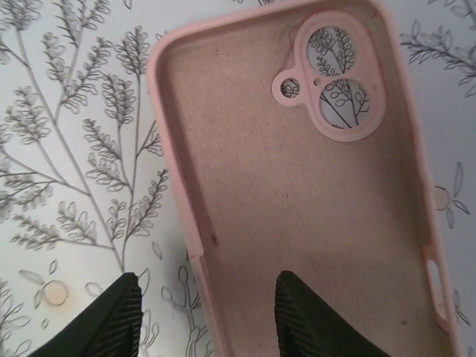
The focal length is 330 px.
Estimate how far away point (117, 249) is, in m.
0.114
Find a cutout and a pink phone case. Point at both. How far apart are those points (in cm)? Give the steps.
Cutout: at (341, 83), depth ≈ 11.0 cm
Pink phone case: at (309, 202), depth ≈ 11.2 cm
Difference across the image ≈ 4.1 cm
Depth difference = 11.2 - 11.0 = 0.2 cm
Total distance = √(difference across the image² + depth difference²) = √(4.1² + 0.2²) = 4.1 cm
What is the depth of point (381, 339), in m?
0.115
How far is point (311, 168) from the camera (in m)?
0.112
